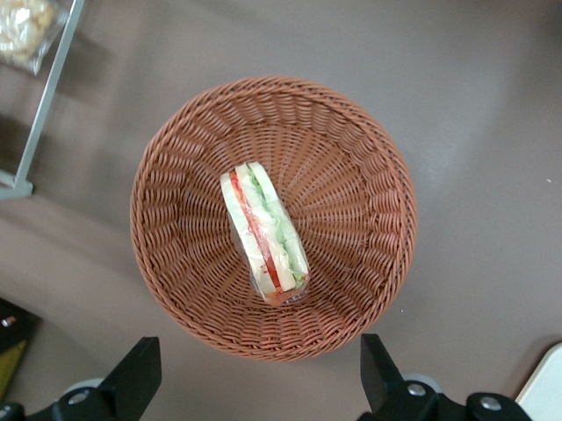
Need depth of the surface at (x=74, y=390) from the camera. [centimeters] 10.2 cm
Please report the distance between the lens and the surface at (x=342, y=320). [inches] 14.5 in
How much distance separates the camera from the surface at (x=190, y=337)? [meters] 0.425 m
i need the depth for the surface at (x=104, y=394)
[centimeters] 10.8 cm
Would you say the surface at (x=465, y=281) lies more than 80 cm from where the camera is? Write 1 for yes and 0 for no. 0
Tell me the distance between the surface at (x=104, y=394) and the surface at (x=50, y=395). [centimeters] 45.3 cm
